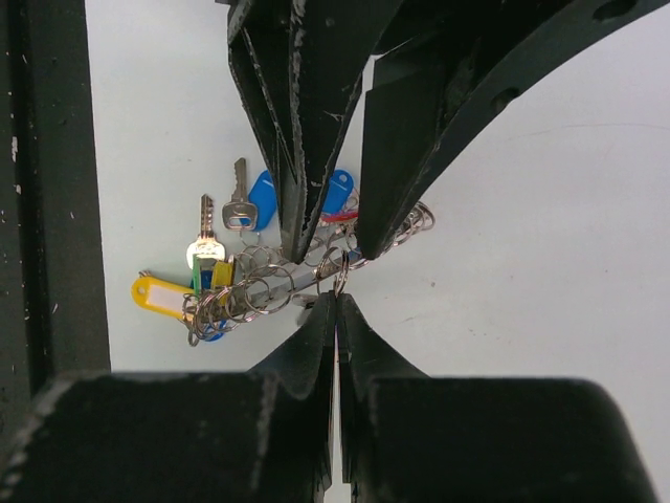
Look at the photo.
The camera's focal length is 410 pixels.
<question>In terms of depth, which comes first from the camera: the spot at pixel (438, 26) or the spot at pixel (581, 451)?</question>
<answer>The spot at pixel (581, 451) is nearer.</answer>
<question>How far does the spot at pixel (448, 250) lie from the point of view of this shot? Answer in inches.</question>
<answer>Looks like 14.4 inches.</answer>
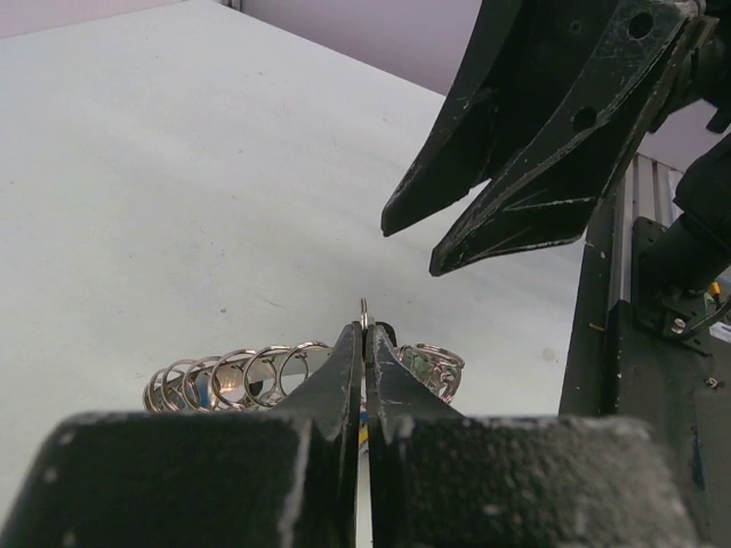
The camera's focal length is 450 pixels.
<question>In terms of depth, which comes first from the camera: the spot at pixel (114, 170) or the spot at pixel (130, 266)?</question>
<answer>The spot at pixel (130, 266) is nearer.</answer>
<question>How far does the spot at pixel (343, 142) lie from the point of view of this shot? Answer in inches.</question>
<answer>Looks like 20.8 inches.</answer>
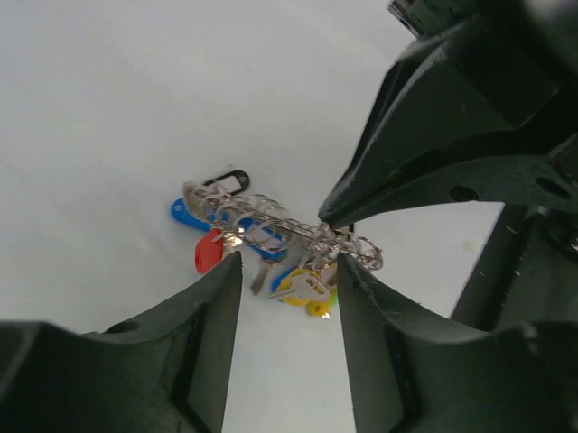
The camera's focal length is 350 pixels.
<question>In terms of depth, which comes first from the camera: the spot at pixel (125, 226) or the spot at pixel (553, 118)?</question>
<answer>The spot at pixel (553, 118) is nearer.</answer>
<question>How far does the spot at pixel (377, 201) lie from the point of view of this shot? Answer in inches.</question>
<answer>Looks like 5.9 inches.</answer>
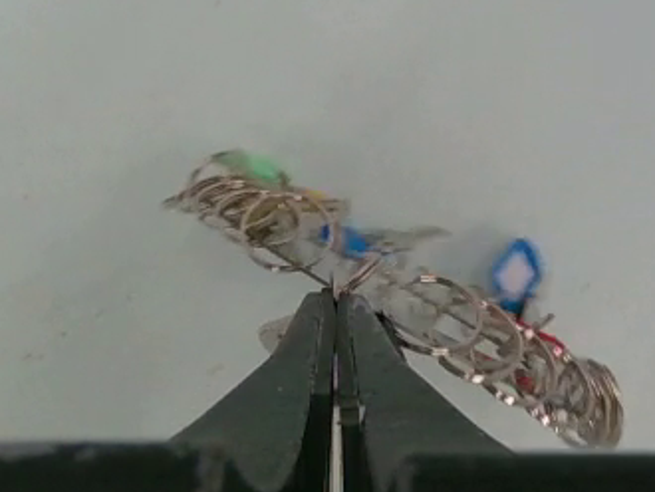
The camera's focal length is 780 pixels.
<question>In terms of depth, which comes first from the camera: the spot at pixel (169, 318) or the spot at pixel (596, 8)?</question>
<answer>The spot at pixel (169, 318) is nearer.</answer>
<question>How far does the spot at pixel (586, 82) lie from the point of view of this shot? Answer in inches.</question>
<answer>Looks like 17.1 inches.</answer>
